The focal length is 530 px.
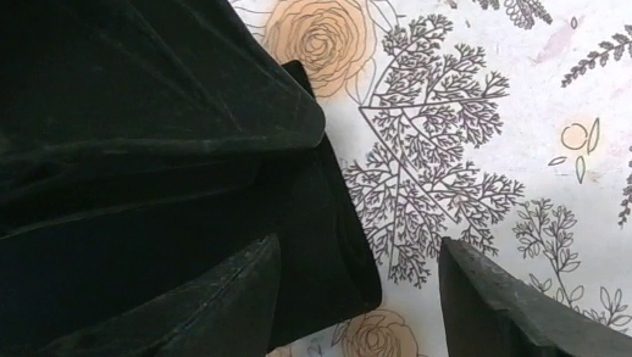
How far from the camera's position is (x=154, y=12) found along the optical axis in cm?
12.0

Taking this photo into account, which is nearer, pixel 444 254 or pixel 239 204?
pixel 444 254

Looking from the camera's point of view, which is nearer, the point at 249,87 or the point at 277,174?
the point at 249,87

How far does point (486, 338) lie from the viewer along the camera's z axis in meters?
0.083

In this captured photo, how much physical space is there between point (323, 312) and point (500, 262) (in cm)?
5.8

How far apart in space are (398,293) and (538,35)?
0.091 metres

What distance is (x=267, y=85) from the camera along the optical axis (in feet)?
0.454

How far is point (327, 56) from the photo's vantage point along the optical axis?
0.182 metres

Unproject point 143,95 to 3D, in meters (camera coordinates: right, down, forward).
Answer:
(-0.036, -0.017, 0.112)

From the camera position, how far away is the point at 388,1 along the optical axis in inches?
6.81

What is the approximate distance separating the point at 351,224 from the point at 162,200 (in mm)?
59

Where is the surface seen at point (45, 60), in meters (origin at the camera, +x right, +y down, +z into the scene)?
(-0.049, -0.021, 0.100)

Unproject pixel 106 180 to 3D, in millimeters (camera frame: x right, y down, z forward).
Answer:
(-53, 1, 139)

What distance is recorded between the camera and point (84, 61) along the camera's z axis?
0.105 meters

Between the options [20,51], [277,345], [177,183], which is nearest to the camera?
[20,51]

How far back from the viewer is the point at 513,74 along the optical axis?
155 mm

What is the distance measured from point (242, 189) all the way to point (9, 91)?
0.095 m

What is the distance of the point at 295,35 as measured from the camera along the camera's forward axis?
0.614 ft

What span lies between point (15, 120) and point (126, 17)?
0.030 metres

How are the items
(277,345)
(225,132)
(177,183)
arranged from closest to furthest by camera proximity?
(225,132) → (177,183) → (277,345)

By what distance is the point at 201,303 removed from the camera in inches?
3.72

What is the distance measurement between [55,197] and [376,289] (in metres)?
0.096

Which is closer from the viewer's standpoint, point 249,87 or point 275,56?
point 249,87
